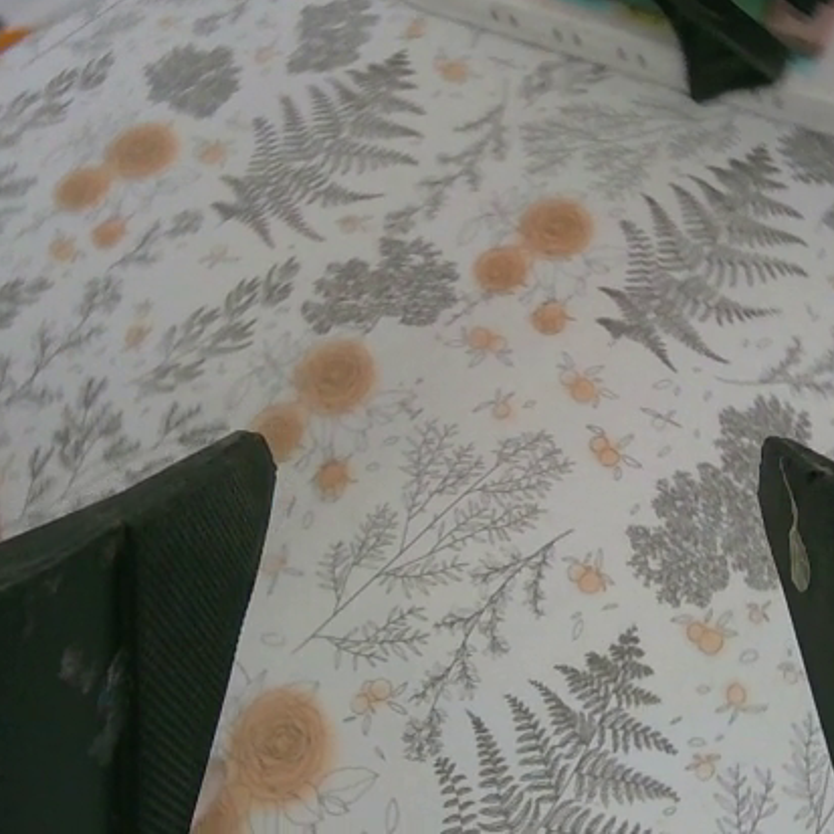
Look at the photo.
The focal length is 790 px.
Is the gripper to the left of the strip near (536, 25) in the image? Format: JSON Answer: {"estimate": true}
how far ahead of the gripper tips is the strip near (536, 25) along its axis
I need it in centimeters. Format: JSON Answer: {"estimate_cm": 39.5}
